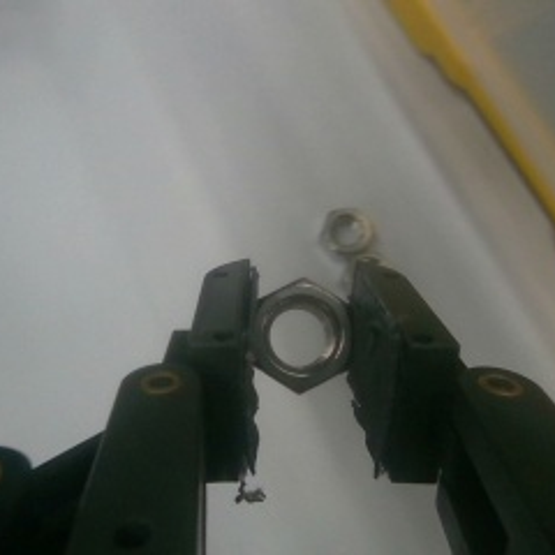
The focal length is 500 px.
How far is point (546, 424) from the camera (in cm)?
6.2
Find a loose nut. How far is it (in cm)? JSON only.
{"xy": [348, 230], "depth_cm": 22.7}
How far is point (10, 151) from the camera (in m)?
0.244
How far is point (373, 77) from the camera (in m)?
0.250
